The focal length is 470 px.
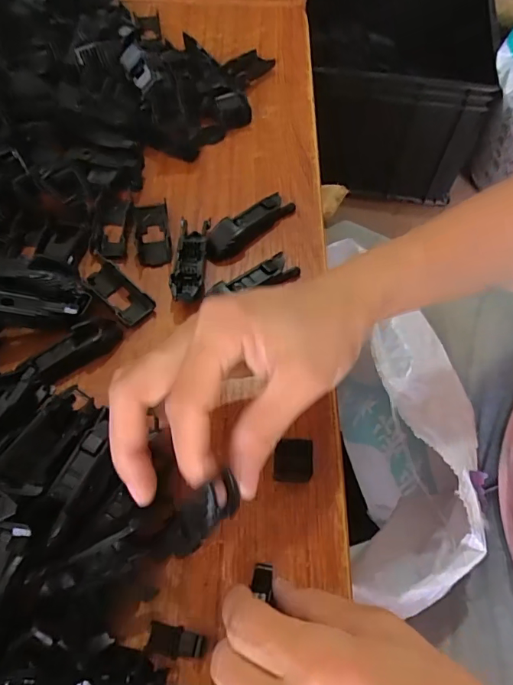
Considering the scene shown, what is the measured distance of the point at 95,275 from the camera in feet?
1.018

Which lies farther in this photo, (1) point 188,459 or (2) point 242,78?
(2) point 242,78

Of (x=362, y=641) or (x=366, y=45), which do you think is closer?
(x=362, y=641)

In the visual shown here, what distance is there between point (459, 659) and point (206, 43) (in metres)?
0.554

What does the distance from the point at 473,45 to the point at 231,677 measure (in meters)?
1.549

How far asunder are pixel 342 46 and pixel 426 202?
0.441 meters

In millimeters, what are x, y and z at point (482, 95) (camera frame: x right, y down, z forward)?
(439, -481, 922)

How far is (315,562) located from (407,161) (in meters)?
1.055

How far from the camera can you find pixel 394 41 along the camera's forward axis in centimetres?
121.0

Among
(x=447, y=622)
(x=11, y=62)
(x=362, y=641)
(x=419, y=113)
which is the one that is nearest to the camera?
(x=362, y=641)

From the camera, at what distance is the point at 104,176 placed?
0.335 m

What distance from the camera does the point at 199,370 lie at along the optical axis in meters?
0.179

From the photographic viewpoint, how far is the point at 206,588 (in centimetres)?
22.1

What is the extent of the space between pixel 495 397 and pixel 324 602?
297 mm

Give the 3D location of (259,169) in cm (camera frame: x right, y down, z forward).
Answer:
(0.2, -13.5, 36.7)

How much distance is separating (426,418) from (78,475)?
25.2 centimetres

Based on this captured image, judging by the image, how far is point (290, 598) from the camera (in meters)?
0.202

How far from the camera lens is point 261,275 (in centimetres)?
30.3

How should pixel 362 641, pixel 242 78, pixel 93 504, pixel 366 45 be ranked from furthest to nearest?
pixel 366 45 → pixel 242 78 → pixel 93 504 → pixel 362 641

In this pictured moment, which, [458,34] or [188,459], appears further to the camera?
[458,34]

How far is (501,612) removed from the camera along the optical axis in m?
0.318

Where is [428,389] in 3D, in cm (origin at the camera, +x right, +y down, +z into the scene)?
(13.6, 3.7, 37.1)

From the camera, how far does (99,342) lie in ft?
0.911
